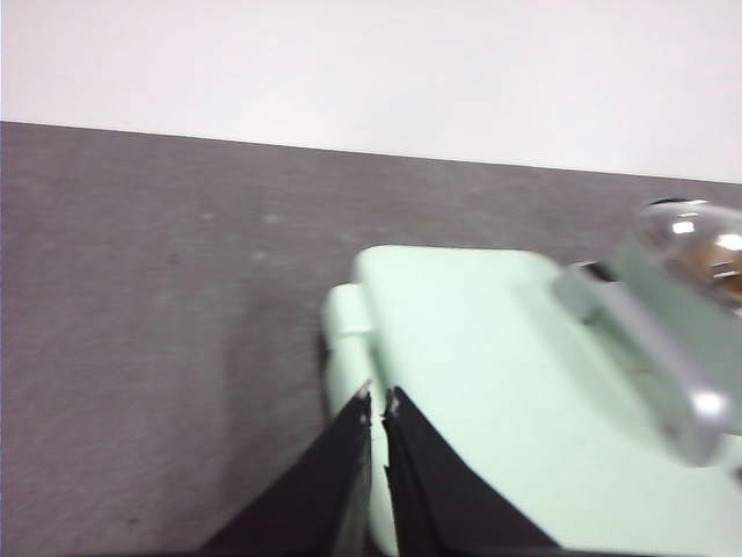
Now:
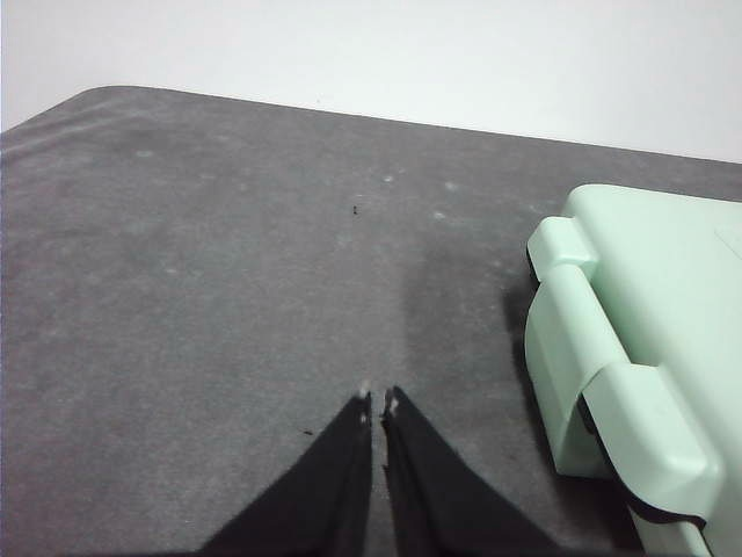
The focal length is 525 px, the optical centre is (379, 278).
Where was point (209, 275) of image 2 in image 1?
[17, 364]
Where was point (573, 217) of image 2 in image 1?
[359, 283]
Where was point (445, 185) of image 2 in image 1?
[266, 218]
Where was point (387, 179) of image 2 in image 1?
[206, 217]
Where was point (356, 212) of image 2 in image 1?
[174, 263]
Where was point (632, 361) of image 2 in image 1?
hidden
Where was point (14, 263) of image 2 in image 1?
out of view
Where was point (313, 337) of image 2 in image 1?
[134, 418]
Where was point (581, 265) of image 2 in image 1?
[362, 334]
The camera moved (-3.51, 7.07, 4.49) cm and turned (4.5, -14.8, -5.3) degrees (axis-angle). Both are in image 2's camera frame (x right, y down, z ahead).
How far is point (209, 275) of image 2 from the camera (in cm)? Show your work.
Match in image 1: (17, 364)
Lens distortion: small
With the camera's turn undone = (17, 364) rotated by (-4.5, 14.8, 5.3) degrees = (180, 369)
Disparity in y = 369 − 275 = 94 px
Pixels from centre = 369 − 278 = 91 px
Depth = (focal length × move down − pixels from centre × move ahead) / disparity = (525 × 7.07 − 91 × 4.49) / 94 = (3711.75 − 408.59) / 94 = 3303.16 / 94 = 35.1 cm
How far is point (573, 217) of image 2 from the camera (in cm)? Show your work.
Match in image 1: (359, 283)
Lens distortion: small
With the camera's turn undone = (359, 283) rotated by (-4.5, 14.8, 5.3) degrees = (494, 330)
Disparity in y = 330 − 217 = 113 px
Pixels from centre = 330 − 278 = 52 px
Depth = (focal length × move down − pixels from centre × move ahead) / disparity = (525 × 7.07 − 52 × 4.49) / 113 = (3711.75 − 233.48) / 113 = 3478.27 / 113 = 30.8 cm
